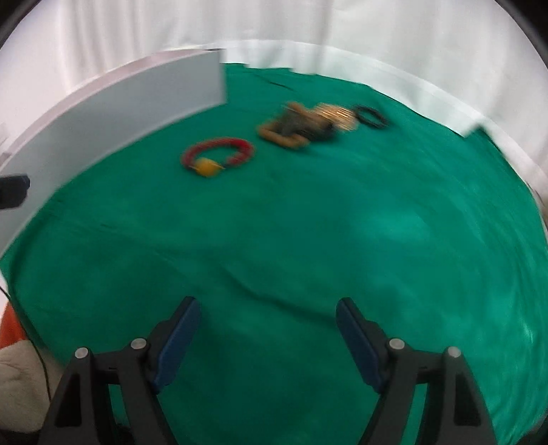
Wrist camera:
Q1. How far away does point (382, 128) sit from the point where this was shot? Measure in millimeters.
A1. The estimated depth of point (382, 128) from the camera is 313 mm.

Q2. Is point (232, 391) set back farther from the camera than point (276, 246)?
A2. no

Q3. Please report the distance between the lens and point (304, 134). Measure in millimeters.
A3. From the lens, point (304, 134) is about 246 mm away.

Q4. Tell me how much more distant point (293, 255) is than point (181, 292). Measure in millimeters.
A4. The range offset of point (293, 255) beyond point (181, 292) is 22 mm.

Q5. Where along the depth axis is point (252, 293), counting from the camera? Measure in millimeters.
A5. Point (252, 293) has a depth from the camera of 139 mm.

